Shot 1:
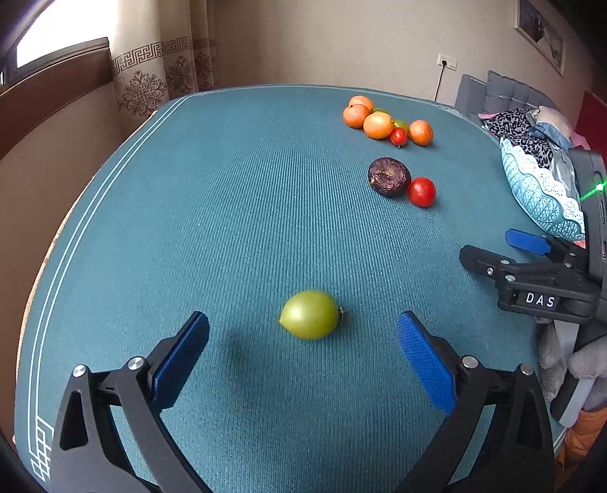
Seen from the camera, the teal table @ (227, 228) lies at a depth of 17 cm.
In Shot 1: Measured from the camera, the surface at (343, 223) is 18 cm away.
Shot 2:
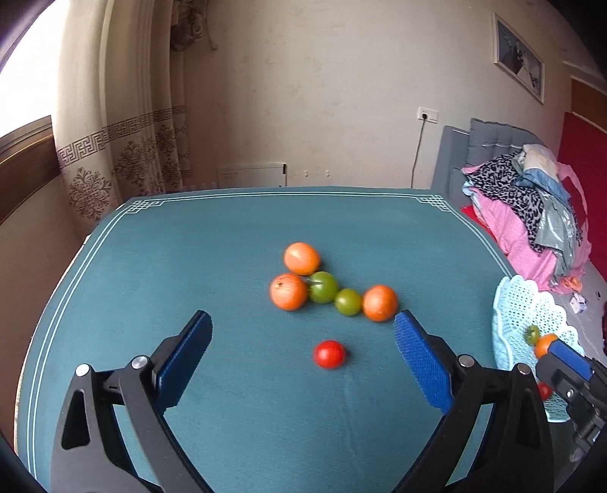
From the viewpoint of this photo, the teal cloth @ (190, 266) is 28 cm away.
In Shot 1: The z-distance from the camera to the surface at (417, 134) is 27 cm.
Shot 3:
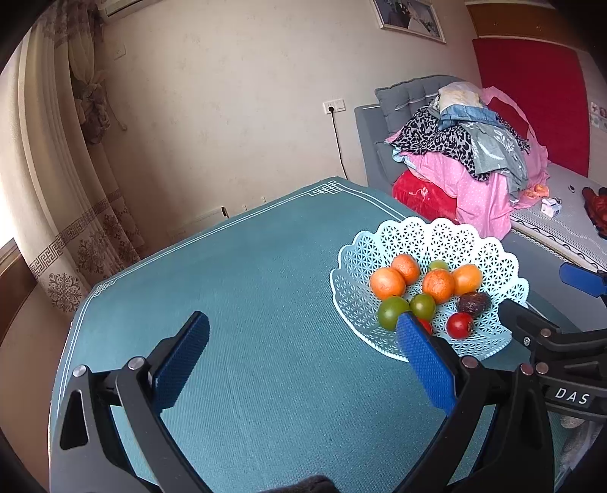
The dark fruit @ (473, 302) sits 18 cm from the camera.
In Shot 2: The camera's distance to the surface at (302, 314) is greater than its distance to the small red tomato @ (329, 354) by 6 cm.
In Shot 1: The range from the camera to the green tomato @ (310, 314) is 12 cm.
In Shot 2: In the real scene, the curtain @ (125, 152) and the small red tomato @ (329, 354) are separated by 73 cm, point to point.
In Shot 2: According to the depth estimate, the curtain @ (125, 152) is 50 cm from the camera.
